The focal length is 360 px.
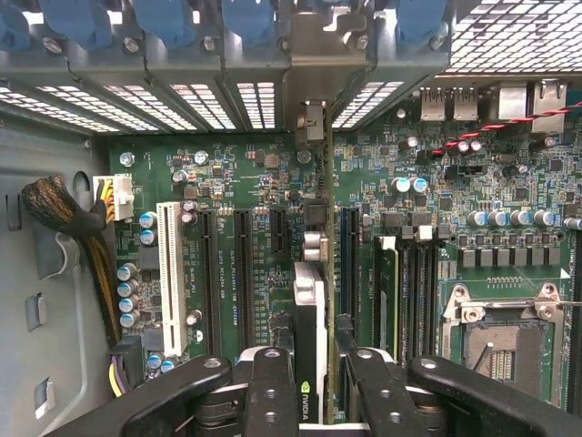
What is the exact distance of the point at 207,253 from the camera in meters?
0.21

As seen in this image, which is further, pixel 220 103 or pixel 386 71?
pixel 220 103

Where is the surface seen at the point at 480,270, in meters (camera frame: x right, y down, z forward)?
(0.115, 0.029, 0.214)

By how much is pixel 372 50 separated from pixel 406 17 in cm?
1.3

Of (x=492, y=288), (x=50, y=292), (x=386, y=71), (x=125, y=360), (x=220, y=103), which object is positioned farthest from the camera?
(x=492, y=288)

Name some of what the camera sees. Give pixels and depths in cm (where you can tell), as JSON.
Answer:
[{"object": "gpu", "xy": [310, 313]}, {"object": "green motherboard", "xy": [245, 173], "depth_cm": 20.5}]

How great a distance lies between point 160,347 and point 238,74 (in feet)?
0.55

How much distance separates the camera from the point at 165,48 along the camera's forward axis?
0.09 meters

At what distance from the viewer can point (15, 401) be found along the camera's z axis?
13.8cm

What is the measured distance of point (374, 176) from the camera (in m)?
0.21

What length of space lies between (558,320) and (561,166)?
94 millimetres

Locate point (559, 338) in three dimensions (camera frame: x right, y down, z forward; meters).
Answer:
(0.167, 0.071, 0.219)

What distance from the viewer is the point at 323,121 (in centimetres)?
13.4

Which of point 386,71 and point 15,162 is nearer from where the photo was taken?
point 386,71

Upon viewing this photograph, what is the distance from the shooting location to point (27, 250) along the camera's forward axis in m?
0.15

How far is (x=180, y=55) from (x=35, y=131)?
0.10 m

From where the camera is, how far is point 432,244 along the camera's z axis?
20.1 centimetres

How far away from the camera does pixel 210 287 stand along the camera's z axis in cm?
20.9
